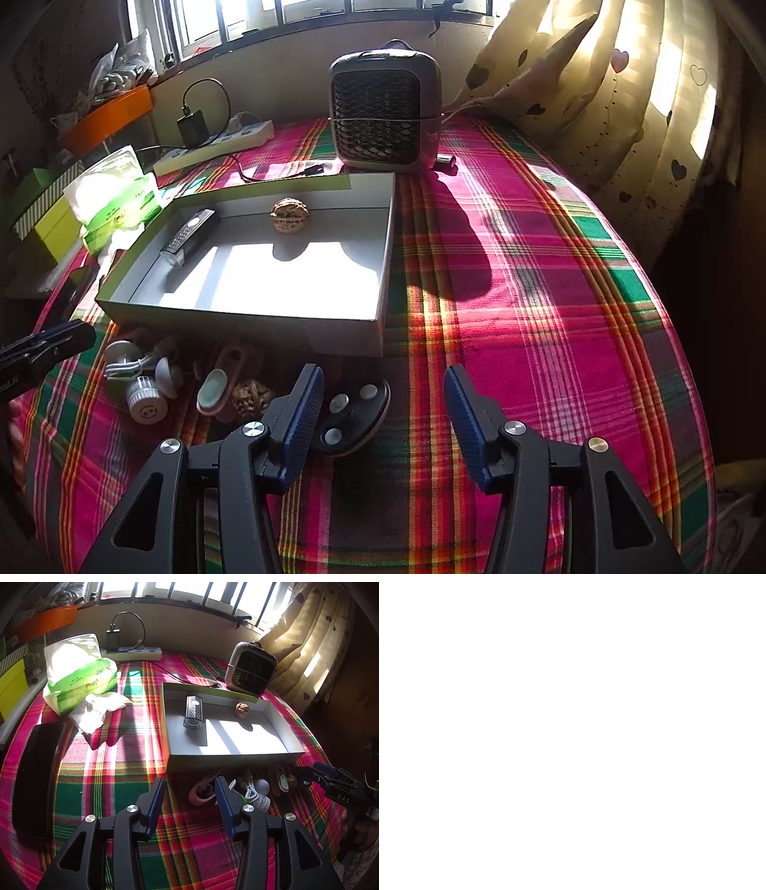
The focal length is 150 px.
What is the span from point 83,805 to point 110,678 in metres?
0.204

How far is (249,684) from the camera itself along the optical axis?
321 mm

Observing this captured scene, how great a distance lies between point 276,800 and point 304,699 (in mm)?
893

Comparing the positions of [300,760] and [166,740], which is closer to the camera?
[166,740]

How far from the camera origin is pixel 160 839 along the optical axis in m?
0.113

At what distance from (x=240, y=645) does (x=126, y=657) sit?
305 mm

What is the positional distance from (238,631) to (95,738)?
67.2 cm

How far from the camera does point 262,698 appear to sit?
379 mm

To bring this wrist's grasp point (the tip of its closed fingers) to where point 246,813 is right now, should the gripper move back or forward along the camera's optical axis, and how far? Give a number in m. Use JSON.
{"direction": "back", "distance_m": 0.059}

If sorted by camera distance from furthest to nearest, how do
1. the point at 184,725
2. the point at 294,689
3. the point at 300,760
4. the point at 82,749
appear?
the point at 294,689 > the point at 300,760 > the point at 184,725 > the point at 82,749

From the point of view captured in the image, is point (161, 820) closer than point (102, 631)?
Yes

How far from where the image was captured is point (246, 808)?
7.5 centimetres

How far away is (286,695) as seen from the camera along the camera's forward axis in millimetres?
712

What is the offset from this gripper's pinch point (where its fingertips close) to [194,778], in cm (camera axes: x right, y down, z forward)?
(0.6, 0.6, 3.3)

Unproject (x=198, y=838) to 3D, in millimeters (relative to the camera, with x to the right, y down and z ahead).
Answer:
(9, 93, 121)

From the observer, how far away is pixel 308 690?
2.112 ft

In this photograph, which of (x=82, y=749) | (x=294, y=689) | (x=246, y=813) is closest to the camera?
(x=246, y=813)

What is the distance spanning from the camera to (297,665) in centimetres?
55.0

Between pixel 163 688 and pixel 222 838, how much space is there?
0.752 ft

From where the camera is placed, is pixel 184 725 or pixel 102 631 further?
pixel 102 631

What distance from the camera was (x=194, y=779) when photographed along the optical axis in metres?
0.163

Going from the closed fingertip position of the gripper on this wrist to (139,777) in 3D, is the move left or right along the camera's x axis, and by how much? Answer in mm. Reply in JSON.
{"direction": "left", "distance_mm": 54}

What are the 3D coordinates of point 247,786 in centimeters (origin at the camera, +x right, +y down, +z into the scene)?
(6.5, 4.8, 14.9)

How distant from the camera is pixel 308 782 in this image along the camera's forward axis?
0.178m

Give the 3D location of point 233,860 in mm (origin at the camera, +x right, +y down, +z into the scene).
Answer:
(46, 121, 109)

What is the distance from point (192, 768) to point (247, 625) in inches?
26.93

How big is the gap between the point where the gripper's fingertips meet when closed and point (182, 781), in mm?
30
